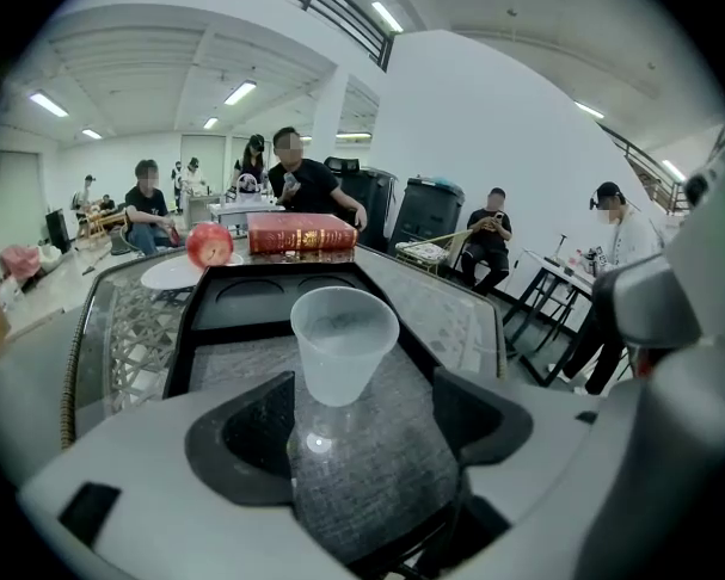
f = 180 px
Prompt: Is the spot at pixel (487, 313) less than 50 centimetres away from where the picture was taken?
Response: Yep.

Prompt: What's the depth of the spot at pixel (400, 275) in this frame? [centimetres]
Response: About 40.9 centimetres from the camera.

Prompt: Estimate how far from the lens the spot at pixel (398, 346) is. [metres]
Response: Roughly 0.198 metres from the viewpoint.

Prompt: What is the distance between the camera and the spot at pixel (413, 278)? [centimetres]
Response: About 40.5 centimetres.

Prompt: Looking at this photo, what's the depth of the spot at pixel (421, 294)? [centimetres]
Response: Its depth is about 34.9 centimetres.

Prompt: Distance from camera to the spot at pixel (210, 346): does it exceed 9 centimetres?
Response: Yep.

